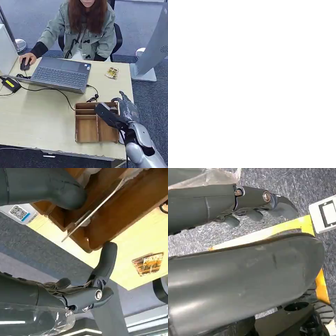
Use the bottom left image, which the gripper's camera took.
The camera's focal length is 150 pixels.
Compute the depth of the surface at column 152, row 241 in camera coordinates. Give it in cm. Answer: 35.6
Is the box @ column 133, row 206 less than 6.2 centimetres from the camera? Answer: No.
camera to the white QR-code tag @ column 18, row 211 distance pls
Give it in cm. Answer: 23.4
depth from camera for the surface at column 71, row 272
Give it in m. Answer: 1.859
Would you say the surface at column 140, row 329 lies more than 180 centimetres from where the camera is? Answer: Yes.
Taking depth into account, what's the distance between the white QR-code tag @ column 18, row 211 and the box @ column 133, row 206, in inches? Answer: 7.0
